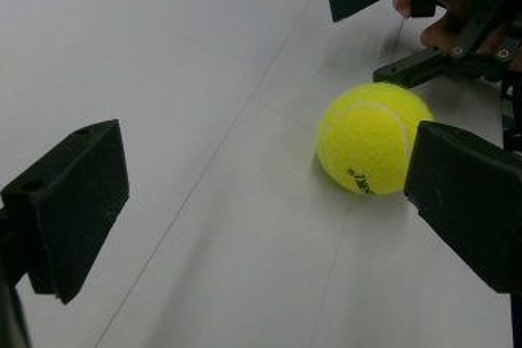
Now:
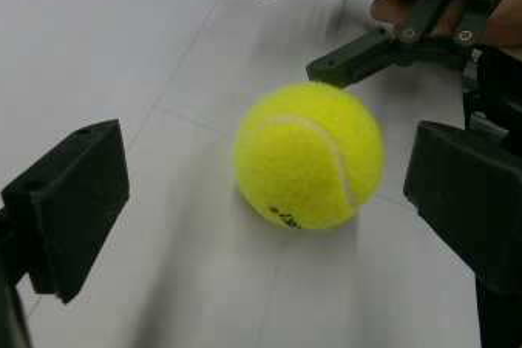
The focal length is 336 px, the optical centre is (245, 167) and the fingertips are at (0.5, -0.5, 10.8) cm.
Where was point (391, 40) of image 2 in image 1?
[442, 56]
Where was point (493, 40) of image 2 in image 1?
out of view
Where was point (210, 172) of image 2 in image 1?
[292, 150]
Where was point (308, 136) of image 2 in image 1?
[383, 116]
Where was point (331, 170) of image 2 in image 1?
[399, 142]
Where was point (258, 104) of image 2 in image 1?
[342, 96]
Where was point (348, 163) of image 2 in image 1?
[412, 137]
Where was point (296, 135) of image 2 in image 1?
[375, 115]
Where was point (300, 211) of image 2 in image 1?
[372, 172]
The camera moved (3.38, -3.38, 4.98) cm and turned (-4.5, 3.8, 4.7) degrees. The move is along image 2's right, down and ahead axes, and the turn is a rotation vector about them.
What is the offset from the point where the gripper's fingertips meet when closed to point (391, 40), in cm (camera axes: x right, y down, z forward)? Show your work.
Same point in image 1: (442, 56)
Lens distortion: small
Without the rotation = (442, 56) rotated by (4.5, -3.8, -4.7) degrees = (408, 15)
Shift in y = 15 − 40 = -25 px
Pixels from centre = 15 − 167 = -152 px
Depth = (focal length × move down − pixels from centre × move ahead) / shift = (336 × (-3.38) − (-152) × 4.98) / (-25) = (-1135.68 − (-756.96)) / (-25) = -378.72 / (-25) = 15.1 cm
Right of the camera = (x − centre x) × depth / focal length = (391 − 245) × 15.1 / 336 = 6.6 cm
Down from the camera = (y − centre y) × depth / focal length = (40 − 167) × 15.1 / 336 = -5.7 cm
Offset = (right, down, depth) − fingertips = (6.6, -5.7, 15.1) − (0.5, -0.5, 10.8) = (6.1, -5.2, 4.3) cm
Between the fingers? no
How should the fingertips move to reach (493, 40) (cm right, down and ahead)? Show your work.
Same point in image 1: out of view, so can't triangulate
Estimated depth ≈ 24.0 cm
Right of the camera ≈ 17.9 cm
Down from the camera ≈ -9.1 cm
Offset = (right, down, depth) − fingertips = (17.9, -9.1, 24.0) − (0.5, -0.5, 10.8) = (17.4, -8.6, 13.2) cm
Between the fingers? no
